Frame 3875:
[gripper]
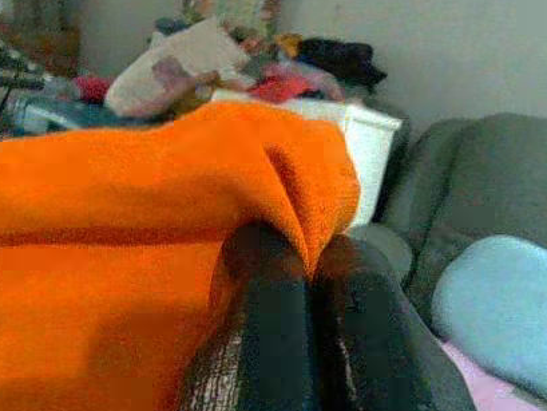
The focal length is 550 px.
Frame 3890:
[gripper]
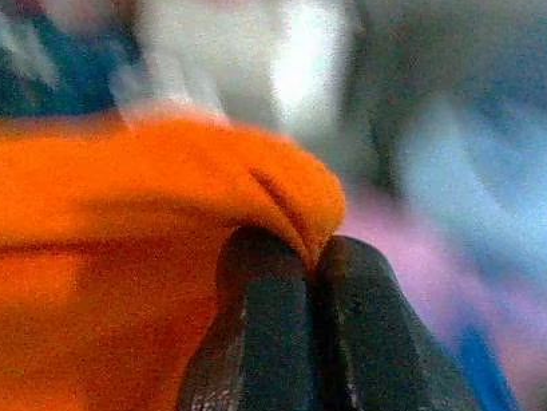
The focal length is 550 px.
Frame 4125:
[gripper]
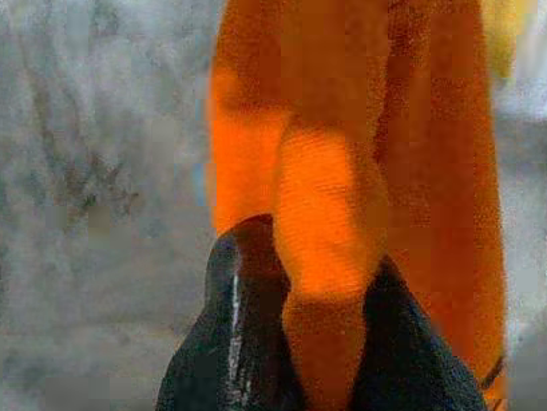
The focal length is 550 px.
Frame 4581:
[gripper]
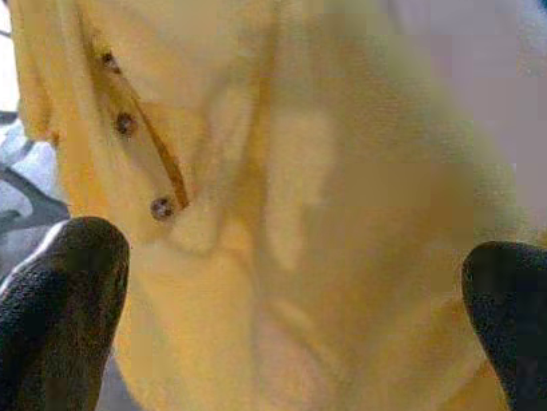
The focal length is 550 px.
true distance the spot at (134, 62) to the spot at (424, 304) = 13.9 centimeters
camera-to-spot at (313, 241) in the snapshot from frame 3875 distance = 8.3 centimeters
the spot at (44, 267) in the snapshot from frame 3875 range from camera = 10.4 centimeters
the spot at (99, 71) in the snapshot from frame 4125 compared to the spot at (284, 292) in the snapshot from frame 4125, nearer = The spot at (284, 292) in the snapshot from frame 4125
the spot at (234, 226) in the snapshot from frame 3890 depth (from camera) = 8.5 centimeters
